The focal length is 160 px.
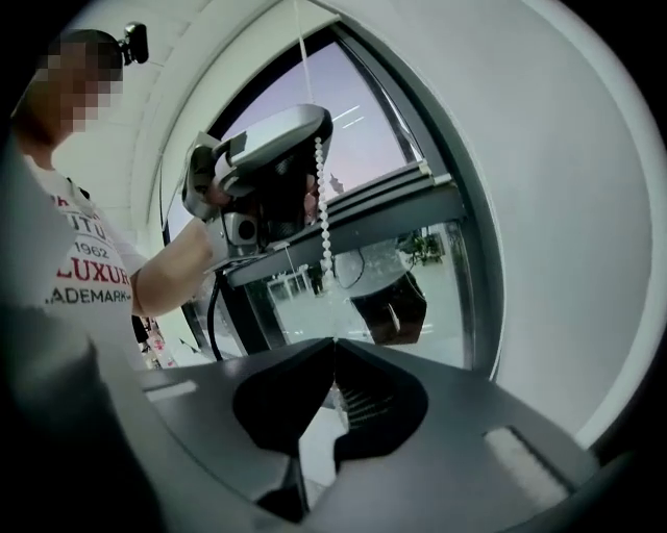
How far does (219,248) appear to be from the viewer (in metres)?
0.12

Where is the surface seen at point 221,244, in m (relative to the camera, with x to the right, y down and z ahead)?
(-0.102, -0.018, 0.121)

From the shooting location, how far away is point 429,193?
26.2 cm

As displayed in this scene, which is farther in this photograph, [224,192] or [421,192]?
[421,192]

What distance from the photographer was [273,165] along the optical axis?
0.345 feet

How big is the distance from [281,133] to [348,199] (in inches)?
10.26

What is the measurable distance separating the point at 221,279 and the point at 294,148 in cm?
67.3

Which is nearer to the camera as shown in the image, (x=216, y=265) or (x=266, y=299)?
(x=216, y=265)

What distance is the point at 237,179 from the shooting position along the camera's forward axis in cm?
10.8

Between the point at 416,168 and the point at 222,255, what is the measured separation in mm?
341

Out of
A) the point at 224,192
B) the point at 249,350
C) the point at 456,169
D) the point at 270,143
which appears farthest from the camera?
the point at 249,350

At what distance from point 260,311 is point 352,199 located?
2.090ft

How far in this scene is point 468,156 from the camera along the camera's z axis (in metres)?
0.19

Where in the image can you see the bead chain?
[323, 207]

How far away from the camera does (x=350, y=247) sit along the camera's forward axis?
354mm

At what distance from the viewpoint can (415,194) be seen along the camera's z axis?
0.890 feet

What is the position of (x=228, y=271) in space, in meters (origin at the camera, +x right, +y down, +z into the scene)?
(-0.442, 0.030, 0.572)

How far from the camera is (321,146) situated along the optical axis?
9.9 cm
